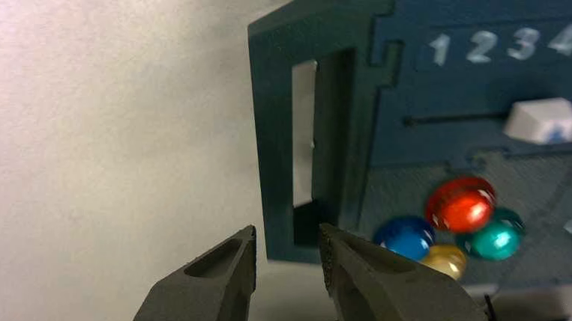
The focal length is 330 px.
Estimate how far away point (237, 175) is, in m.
0.250
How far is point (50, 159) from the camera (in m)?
0.231
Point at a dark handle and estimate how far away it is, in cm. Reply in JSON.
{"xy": [303, 141], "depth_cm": 23.2}
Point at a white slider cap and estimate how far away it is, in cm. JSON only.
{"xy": [546, 121], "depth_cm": 11.9}
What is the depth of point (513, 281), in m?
0.206
